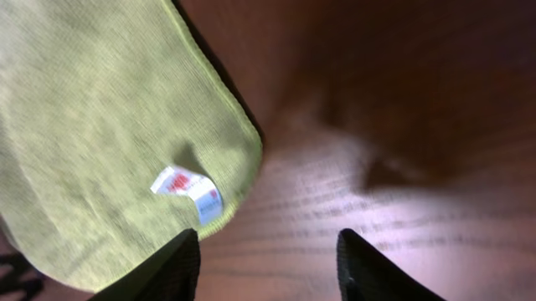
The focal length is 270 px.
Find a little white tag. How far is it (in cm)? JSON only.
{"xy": [177, 182], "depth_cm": 14.7}
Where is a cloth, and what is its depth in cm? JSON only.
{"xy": [120, 107], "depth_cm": 14.5}
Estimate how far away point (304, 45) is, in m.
0.10
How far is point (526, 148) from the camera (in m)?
0.08
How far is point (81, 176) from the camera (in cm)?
18.5
